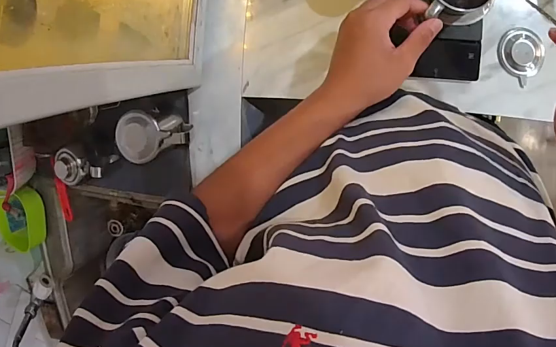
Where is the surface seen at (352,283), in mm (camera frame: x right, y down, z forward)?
(38, 58, 203)

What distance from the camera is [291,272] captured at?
21.9cm

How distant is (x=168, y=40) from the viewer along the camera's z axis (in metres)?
0.487

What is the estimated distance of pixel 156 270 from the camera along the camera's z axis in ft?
0.996

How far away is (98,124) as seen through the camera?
2.144 feet

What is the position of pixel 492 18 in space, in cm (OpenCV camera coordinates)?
(29.9, -22.9, 49.0)

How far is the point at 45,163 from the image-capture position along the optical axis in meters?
0.729

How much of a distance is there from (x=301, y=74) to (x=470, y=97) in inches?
9.69

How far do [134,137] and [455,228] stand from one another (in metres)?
0.445

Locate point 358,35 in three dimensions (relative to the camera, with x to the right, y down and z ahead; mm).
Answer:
(73, -132, 364)

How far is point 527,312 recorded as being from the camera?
180mm

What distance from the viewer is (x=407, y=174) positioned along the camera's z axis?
0.962 ft

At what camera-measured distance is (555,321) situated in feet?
0.566

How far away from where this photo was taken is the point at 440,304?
0.622 ft
